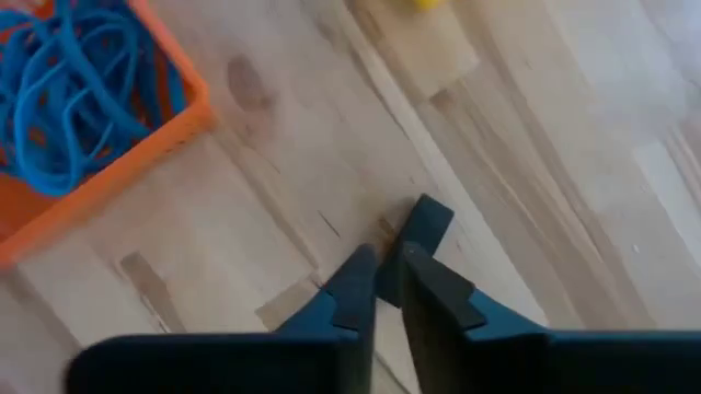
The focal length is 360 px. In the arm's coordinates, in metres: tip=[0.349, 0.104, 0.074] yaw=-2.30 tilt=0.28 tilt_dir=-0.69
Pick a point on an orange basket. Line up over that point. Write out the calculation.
Orange basket: at (23, 208)
Spot straight below the gripper: (378, 220)
Gap right in the image: about -0.182 m
Gap up in the image: about 0.007 m
Image right, in the arm's axes = (cos(yaw), sin(yaw)) = (cos(-2.30), sin(-2.30)) = (-0.666, -0.746)
Image up, in the arm's axes = (-sin(yaw), cos(yaw)) = (0.746, -0.666)
Move = gap right * image right + gap up * image up = -0.182 * (-0.666, -0.746) + 0.007 * (0.746, -0.666) = (0.126, 0.131) m
New position = tip + move = (0.349, 0.104) + (0.126, 0.131) = (0.475, 0.235) m
Length of the move = sqrt(0.126^2 + 0.131^2) = 0.182 m
Lined up to begin with (within 0.02 m)? 0.182 >= 0.02, so no
